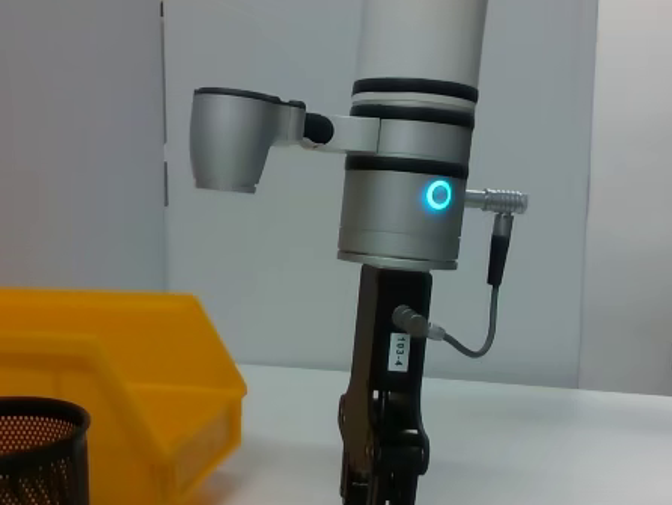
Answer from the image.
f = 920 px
Q: Give me the range from the camera to the spot at (445, 389).
[1] 388.8cm
[2] 82.0cm
[3] 231.5cm
[4] 137.8cm
A: [2]
Q: So is the spot at (615, 195) further from the camera than 500cm, would you say?
[1] No
[2] Yes
A: [1]
Q: How far apart, point to point, are the spot at (445, 389) and the spot at (211, 61)?
[1] 81.9cm
[2] 38.3cm
A: [2]
Q: Need depth of the spot at (211, 61) from the camera.
[1] 60.4cm
[2] 131.6cm
[3] 194.2cm
[4] 89.2cm
A: [4]
